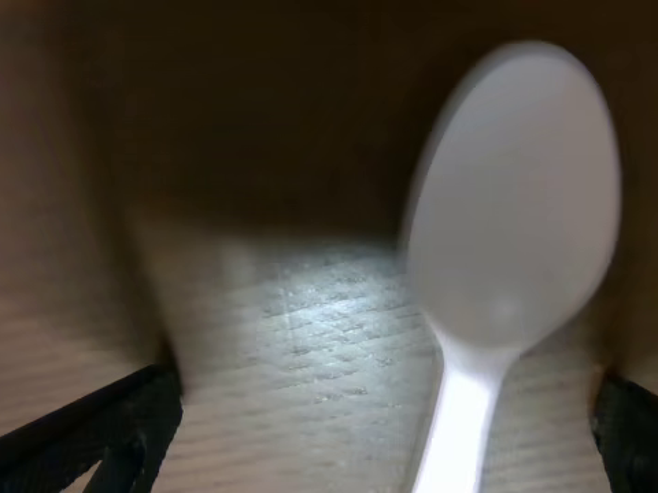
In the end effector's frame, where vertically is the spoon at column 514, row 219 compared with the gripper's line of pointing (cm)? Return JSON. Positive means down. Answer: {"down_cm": -4.2}
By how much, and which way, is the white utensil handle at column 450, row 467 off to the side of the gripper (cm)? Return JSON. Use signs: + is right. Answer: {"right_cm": 1.6}
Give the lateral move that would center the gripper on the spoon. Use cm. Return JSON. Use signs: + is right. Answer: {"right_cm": 2.4}
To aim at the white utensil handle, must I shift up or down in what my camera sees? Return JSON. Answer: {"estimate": "down"}
